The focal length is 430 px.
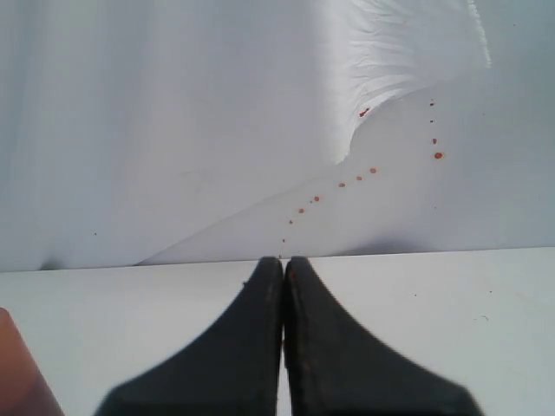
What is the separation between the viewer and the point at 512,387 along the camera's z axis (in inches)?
14.95

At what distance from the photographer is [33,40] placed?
535 millimetres

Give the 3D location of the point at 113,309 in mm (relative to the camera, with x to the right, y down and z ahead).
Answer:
(-228, 166, 599)

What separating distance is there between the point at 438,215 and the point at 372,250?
103 millimetres

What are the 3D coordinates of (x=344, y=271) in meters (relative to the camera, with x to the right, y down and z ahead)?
(0.092, 0.111, 0.582)

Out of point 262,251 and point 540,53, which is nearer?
point 540,53

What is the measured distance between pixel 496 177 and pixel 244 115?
320 millimetres

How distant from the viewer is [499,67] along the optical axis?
475 millimetres

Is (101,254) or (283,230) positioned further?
(101,254)

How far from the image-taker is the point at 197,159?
579 millimetres

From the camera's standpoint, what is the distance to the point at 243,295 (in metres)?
0.092

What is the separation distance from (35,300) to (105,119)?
311 mm

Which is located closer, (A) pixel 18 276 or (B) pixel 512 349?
(B) pixel 512 349

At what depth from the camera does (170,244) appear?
66.6 centimetres

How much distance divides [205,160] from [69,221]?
26.7 cm

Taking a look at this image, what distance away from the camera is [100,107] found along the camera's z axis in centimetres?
56.5

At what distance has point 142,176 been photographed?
60.9 centimetres

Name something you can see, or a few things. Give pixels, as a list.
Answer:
- bottle (16,378)
